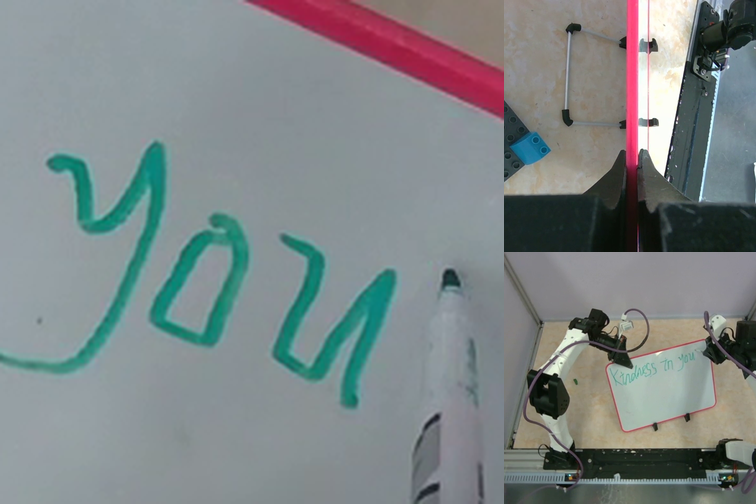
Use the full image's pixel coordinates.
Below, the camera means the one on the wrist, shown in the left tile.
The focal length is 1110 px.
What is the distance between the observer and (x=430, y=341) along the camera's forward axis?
0.581 ft

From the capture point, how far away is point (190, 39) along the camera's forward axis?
18.5cm

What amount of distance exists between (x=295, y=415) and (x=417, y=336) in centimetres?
3.4

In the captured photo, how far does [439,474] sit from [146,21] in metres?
0.089

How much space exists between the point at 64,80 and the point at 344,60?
49 mm

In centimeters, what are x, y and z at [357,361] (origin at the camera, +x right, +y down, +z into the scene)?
(1.9, 2.0, 20.4)

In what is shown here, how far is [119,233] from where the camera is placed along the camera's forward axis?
0.210 meters

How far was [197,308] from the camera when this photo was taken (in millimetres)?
212

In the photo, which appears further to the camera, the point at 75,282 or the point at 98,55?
the point at 75,282

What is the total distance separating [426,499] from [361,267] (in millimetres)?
64

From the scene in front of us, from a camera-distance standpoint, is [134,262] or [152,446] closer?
[134,262]

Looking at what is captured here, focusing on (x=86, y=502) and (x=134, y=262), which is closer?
(x=134, y=262)

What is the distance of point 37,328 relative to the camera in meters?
0.229

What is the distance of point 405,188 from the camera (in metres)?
0.183

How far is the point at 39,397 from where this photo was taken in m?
0.240

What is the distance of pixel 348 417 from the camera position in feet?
0.694

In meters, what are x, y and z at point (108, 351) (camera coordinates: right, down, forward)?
(-0.027, 0.020, 0.226)
